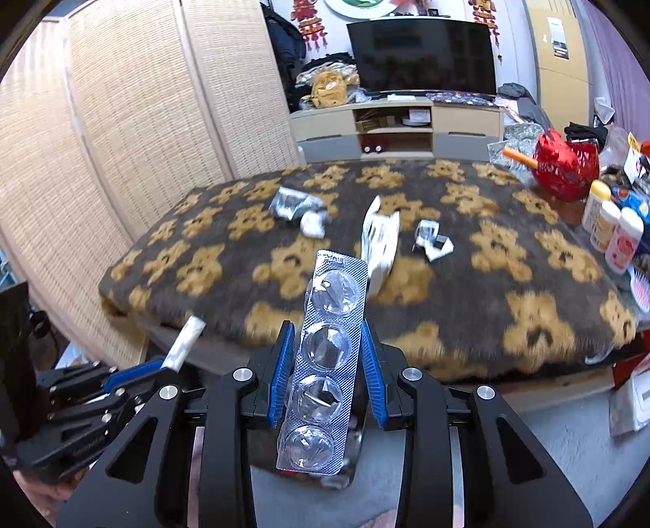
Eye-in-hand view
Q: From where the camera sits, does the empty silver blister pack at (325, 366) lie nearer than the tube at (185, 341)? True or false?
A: True.
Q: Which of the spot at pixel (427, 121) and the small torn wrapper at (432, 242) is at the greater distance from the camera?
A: The spot at pixel (427, 121).
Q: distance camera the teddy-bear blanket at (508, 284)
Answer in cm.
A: 25.2 cm.
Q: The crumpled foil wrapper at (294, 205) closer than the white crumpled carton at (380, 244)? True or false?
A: False.
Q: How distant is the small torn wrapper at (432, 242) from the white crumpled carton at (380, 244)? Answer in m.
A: 0.076 m.
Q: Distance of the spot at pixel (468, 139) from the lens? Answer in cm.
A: 125.3 cm.
